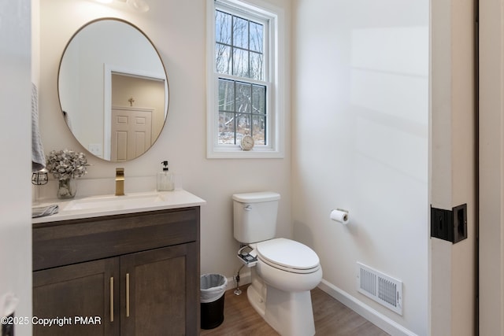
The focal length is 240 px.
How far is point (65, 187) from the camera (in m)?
1.38
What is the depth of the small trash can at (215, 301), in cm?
156.9
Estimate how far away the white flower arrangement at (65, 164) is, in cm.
136.3
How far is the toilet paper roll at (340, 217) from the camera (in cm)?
177.9
